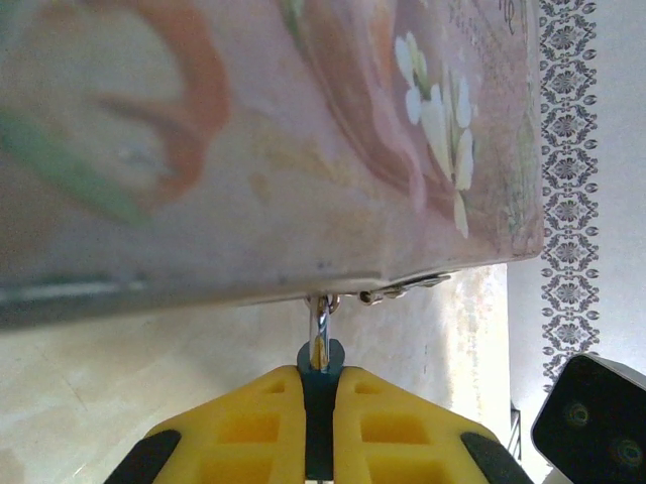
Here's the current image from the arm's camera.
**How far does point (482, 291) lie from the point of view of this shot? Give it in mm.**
437 mm

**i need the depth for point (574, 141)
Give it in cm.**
54.9 cm

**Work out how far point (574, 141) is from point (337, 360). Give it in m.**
0.603 m

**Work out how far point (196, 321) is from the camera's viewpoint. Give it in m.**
0.127 m

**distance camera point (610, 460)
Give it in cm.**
12.9 cm

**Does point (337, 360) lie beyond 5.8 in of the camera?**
no

